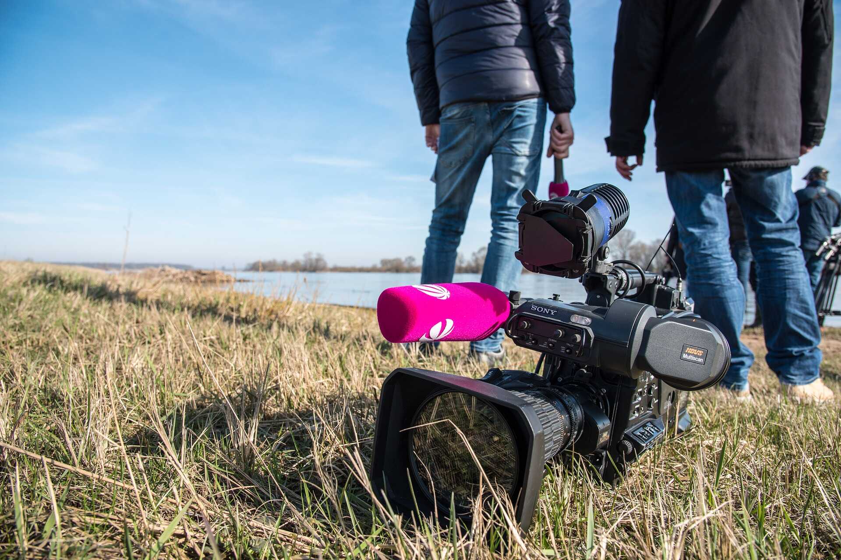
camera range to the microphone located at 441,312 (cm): 68.4
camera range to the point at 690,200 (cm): 148.2
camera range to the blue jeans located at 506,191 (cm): 161.6
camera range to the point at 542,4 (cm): 163.2
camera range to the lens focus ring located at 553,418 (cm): 69.1
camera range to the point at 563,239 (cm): 73.3
